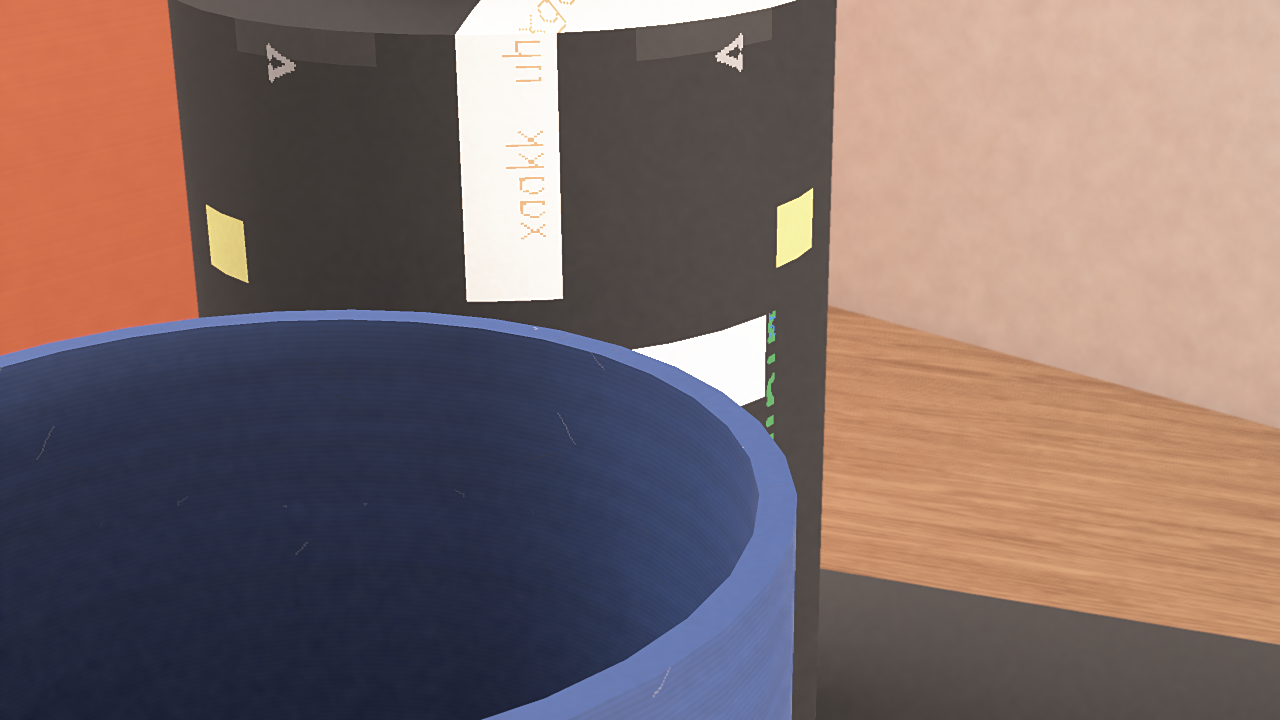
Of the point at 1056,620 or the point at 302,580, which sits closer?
the point at 302,580

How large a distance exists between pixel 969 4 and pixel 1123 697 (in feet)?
12.73

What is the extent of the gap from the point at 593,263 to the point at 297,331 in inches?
1.76

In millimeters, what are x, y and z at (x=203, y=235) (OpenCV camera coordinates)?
(-57, -16, 242)

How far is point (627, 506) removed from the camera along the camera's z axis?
7.15 inches

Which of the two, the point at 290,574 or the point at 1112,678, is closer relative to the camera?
the point at 290,574

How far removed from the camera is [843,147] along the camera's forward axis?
4397mm

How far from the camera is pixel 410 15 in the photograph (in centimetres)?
21.2

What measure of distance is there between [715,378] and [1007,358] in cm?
406.1

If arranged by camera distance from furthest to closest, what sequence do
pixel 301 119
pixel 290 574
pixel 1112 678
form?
1. pixel 1112 678
2. pixel 301 119
3. pixel 290 574

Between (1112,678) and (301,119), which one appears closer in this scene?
(301,119)

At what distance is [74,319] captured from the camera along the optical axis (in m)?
3.85

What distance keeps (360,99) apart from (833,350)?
408.2cm

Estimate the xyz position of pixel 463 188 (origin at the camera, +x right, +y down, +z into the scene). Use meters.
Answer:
(-0.020, -0.020, 0.217)

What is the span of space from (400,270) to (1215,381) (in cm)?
387.7

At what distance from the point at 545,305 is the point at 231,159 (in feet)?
0.14

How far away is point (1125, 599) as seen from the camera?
3.15 meters

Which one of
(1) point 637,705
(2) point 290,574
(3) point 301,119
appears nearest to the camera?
(1) point 637,705

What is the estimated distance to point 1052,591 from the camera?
318.2 cm

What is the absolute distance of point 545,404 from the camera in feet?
0.61

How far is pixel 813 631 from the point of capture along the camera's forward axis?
0.900 feet

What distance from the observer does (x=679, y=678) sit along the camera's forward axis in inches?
4.93

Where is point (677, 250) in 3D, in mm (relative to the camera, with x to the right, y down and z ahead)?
(5, -13, 226)
